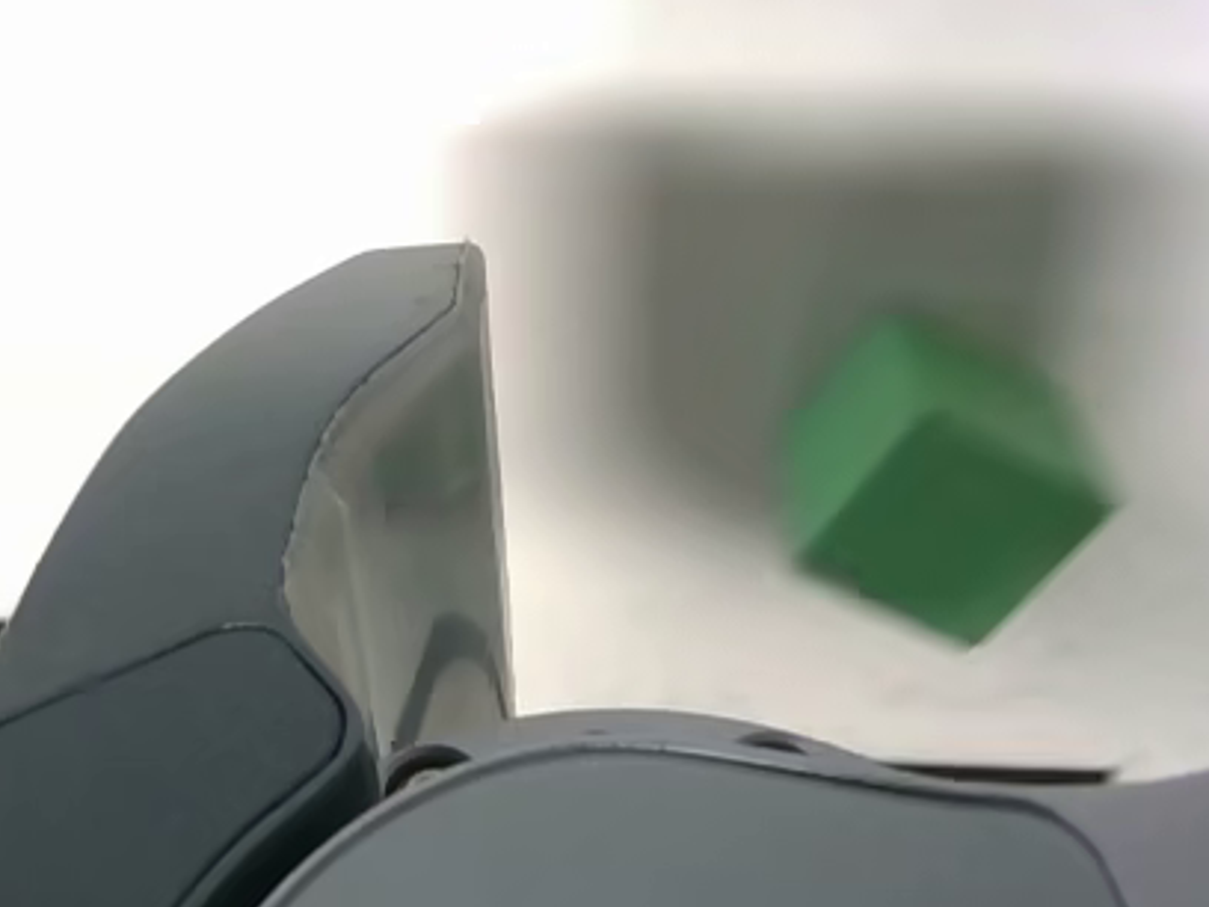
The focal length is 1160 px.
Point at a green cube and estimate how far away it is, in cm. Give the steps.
Location: (943, 478)
Endpoints: (831, 376), (1037, 582)
Size in the image = √((1037 - 831)² + (582 - 376)²) = 291 px
Physical size ≈ 5.1 cm
Distance = focal length × physical size / size in the image = 1160 × 5.1 / 291 = 20.3 cm
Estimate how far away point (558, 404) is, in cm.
24.3
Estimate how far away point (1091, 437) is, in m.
0.23
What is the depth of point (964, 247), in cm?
21.3
